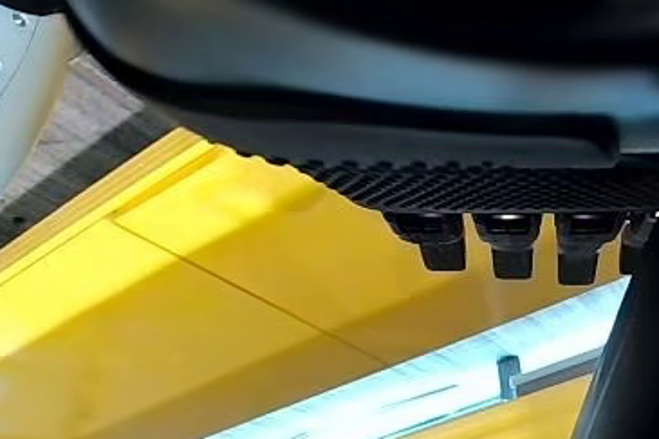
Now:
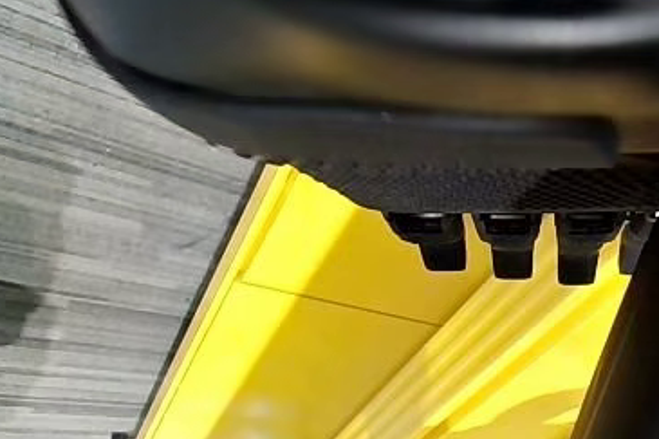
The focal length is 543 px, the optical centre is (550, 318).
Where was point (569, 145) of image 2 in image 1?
on the gripper
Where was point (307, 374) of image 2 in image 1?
[141, 342]
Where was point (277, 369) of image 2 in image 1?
[105, 327]
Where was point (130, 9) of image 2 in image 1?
on the gripper
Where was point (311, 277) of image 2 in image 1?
[205, 243]
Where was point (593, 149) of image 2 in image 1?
on the gripper
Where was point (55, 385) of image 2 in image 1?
out of view
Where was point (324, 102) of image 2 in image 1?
on the gripper
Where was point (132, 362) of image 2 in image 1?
out of view
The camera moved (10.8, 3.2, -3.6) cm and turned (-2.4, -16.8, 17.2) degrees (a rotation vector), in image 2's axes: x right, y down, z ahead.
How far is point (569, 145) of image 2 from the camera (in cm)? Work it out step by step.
Match in image 1: it moves with the camera, so can't triangulate
Depth by eye: about 5.8 cm
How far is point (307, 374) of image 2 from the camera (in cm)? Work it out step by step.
Match in image 1: (141, 342)
Lens distortion: small
Corrected for the turn = (141, 342) rotated by (2.4, 16.8, -17.2) degrees = (367, 398)
Shift in x = 367 - 307 = 60 px
Pixels from centre = 367 - 550 = -183 px
Depth = (focal length * move right - pixels from centre * move ahead) / shift = (543 * 10.8 - (-183) * (-3.6)) / 60 = (5864.4 - 658.8) / 60 = 5205.6 / 60 = 86.8 cm
